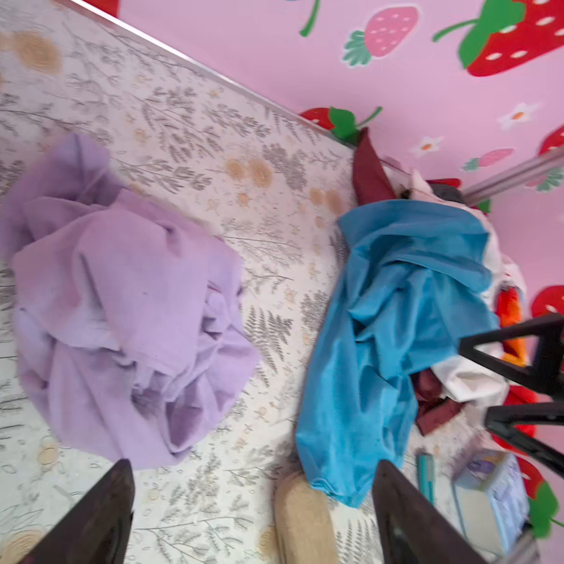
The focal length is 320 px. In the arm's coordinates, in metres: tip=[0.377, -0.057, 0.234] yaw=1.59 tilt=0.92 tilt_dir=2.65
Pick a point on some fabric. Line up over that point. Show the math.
Fabric: at (138, 357)
Going straight down, the gripper lands at: (136, 432)
Offset right in the picture ~ -0.008 m
Offset up in the picture ~ 0.044 m
Picture right, in the arm's axes = (cos(yaw), sin(yaw)) = (cos(1.59), sin(1.59)) = (-0.019, 1.000)
Picture up, in the arm's axes = (-sin(yaw), cos(yaw)) = (-1.000, -0.019)
Move = offset right * picture right + offset up * picture up = -0.008 * (-0.019, 1.000) + 0.044 * (-1.000, -0.019) = (-0.044, -0.009) m
Target = tip + move = (0.377, -0.057) + (-0.044, -0.009) = (0.333, -0.066) m
Distance to move = sqrt((-0.044)**2 + (-0.009)**2) = 0.045 m
Already lined up (within 0.02 m)? 0.045 >= 0.02, so no
